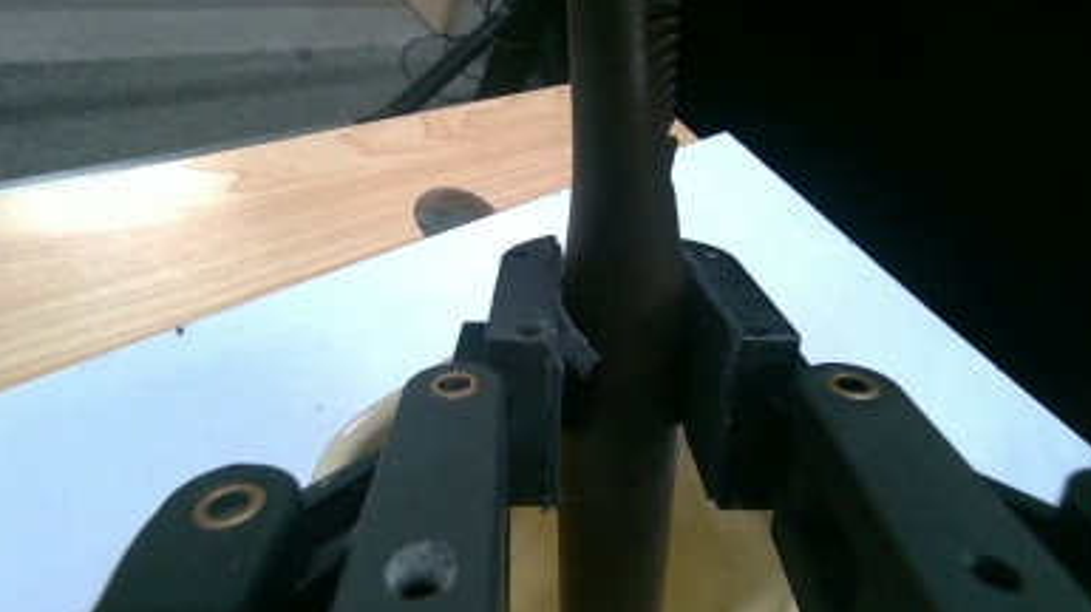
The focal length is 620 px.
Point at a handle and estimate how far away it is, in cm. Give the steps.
Position in the image: (624, 296)
Endpoints: (561, 282), (683, 284)
Size in pixels = sqrt((683 - 561)**2 + (284 - 282)**2) = 122 px
Real size ~ 1.8 cm
Depth = focal length * real size / size in pixels = 620 * 1.8 / 122 = 9.1 cm
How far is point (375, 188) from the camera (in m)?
0.330
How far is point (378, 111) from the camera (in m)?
1.401
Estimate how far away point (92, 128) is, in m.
1.094
